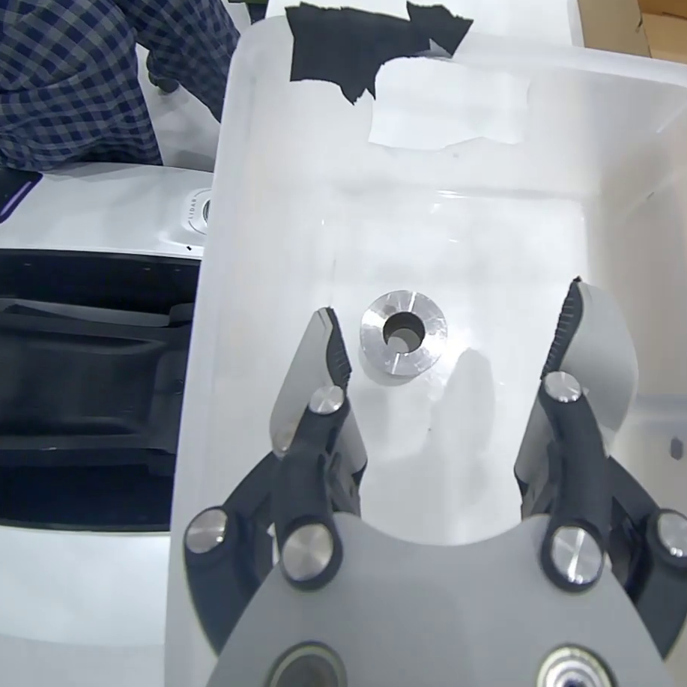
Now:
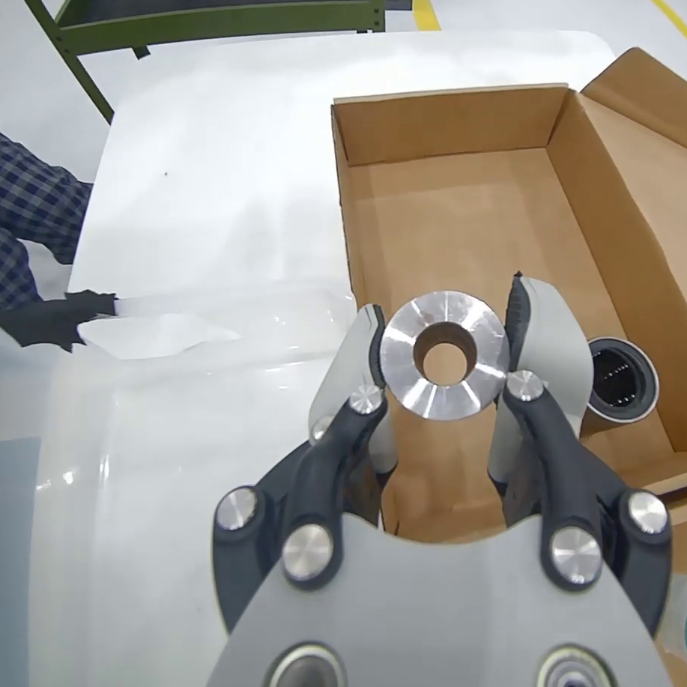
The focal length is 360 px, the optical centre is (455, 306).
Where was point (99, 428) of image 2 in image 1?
[314, 222]
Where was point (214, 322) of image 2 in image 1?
[532, 111]
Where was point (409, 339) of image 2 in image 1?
moved
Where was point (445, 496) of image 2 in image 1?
hidden
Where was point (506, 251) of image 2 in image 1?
out of view
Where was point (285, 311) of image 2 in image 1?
[605, 120]
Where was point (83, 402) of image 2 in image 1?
[295, 190]
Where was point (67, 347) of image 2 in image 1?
[355, 95]
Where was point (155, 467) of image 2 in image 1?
[381, 277]
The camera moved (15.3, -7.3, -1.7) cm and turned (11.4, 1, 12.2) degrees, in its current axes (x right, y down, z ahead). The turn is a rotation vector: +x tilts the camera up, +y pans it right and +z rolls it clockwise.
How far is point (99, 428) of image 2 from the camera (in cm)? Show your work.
Match in image 1: (314, 222)
Lens distortion: too large to triangulate
Depth ~ 23.5 cm
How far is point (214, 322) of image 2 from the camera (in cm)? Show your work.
Match in image 1: (532, 111)
Lens distortion: small
Corrected for the turn = (532, 111) rotated by (-11.4, -1, -12.2) degrees = (487, 186)
Parallax in x = 487 - 214 = 273 px
Pixels from centre = 487 - 455 = 32 px
Depth = (focal length * move right - pixels from centre * move ahead) / parallax = (360 * 15.3 - 32 * (-1.7)) / 273 = (5508 - (-54.4)) / 273 = 5562.4 / 273 = 20.4 cm
